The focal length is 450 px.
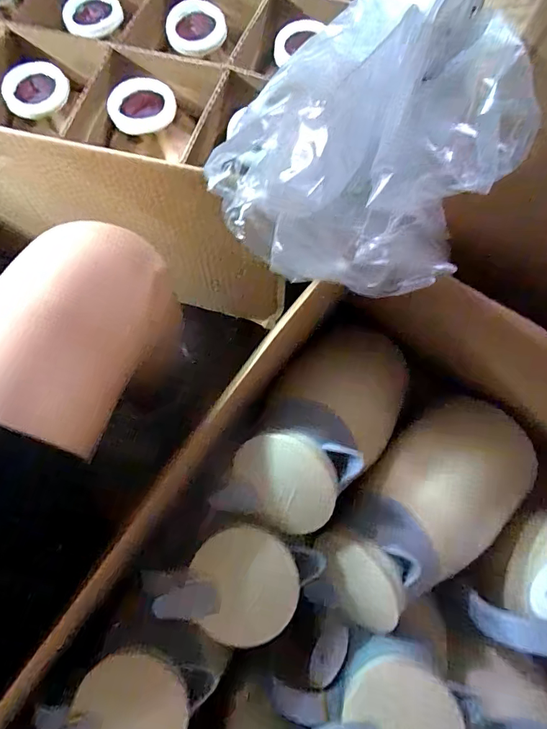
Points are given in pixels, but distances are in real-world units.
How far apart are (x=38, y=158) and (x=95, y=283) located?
15.2cm

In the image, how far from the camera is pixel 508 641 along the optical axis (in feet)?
1.269

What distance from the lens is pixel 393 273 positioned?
310 mm

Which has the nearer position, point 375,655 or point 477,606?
point 375,655

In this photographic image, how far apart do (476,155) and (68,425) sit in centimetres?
33.9

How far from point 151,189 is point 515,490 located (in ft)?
1.477

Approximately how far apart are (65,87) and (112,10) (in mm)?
103

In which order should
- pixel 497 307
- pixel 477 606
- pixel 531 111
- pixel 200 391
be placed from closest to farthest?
pixel 531 111, pixel 497 307, pixel 477 606, pixel 200 391

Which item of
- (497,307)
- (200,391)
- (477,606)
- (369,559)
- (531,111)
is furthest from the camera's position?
(200,391)

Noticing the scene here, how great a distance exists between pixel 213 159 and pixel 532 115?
0.195 metres

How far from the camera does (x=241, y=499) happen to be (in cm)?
37.6

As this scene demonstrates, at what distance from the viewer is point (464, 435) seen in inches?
18.49

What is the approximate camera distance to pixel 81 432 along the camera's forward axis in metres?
0.337

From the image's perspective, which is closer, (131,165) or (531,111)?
(531,111)

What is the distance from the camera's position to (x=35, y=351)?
0.317 m

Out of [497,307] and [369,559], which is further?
[369,559]

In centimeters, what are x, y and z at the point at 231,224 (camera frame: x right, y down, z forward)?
(-3.0, -10.2, 31.4)

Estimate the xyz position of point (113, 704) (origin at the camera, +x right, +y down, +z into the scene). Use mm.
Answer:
(-121, 253, 369)

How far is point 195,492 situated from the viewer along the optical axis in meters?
0.477

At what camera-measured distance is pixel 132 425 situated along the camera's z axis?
2.246 feet

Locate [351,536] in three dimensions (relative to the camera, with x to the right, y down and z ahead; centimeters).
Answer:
(6.4, 14.0, 38.6)

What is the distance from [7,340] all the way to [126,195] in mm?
162

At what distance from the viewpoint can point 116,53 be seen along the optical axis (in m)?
0.386
